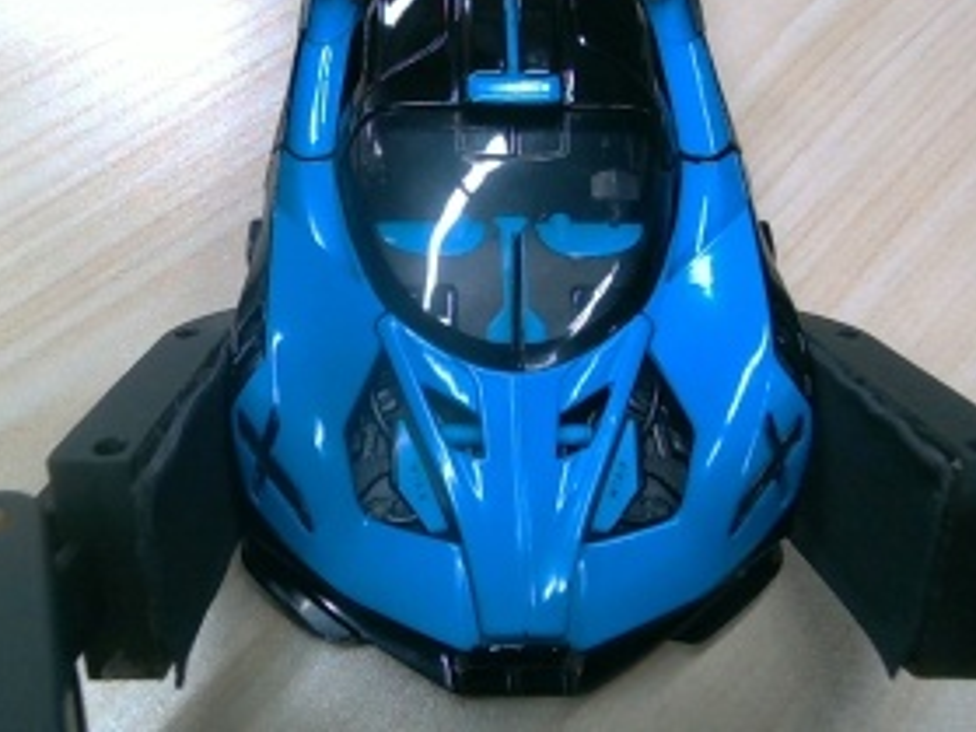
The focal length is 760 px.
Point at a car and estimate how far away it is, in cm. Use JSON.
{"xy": [519, 362], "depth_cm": 8.0}
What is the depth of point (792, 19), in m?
0.152
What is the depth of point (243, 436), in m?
0.079
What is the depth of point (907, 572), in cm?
6.5
